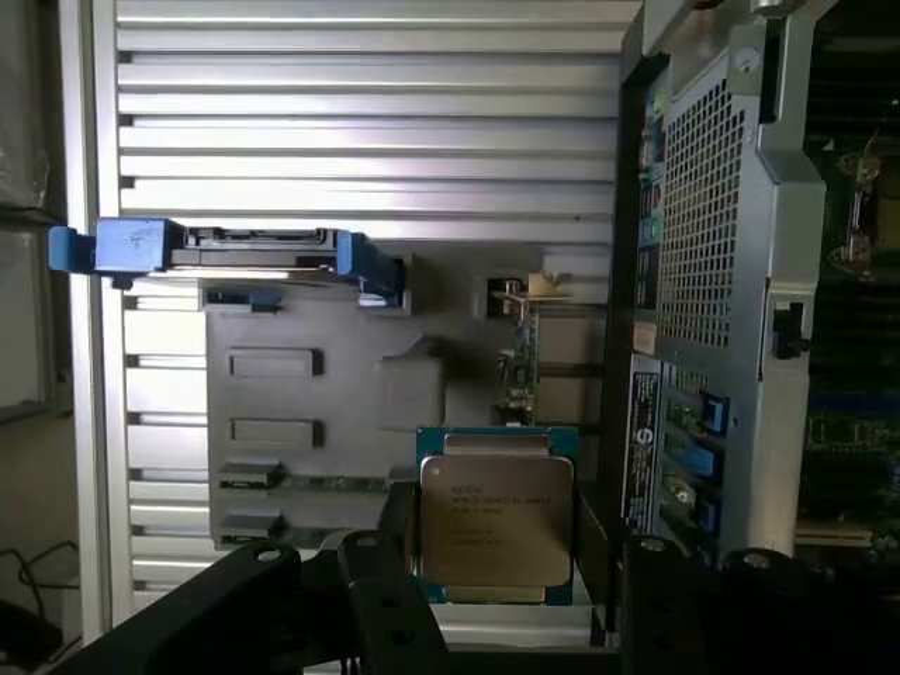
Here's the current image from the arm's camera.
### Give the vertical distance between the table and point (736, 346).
Its height is 14 centimeters.

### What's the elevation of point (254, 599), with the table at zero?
Its height is 27 centimeters.

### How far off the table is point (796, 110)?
It's 14 centimeters up.

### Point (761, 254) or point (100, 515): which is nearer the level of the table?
It's point (100, 515).

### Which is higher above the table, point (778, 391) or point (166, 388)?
It's point (778, 391).

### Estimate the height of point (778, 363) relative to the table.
Its height is 16 centimeters.

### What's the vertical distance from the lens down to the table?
It's 36 centimeters up.

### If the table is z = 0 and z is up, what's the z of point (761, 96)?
It's 14 centimeters up.

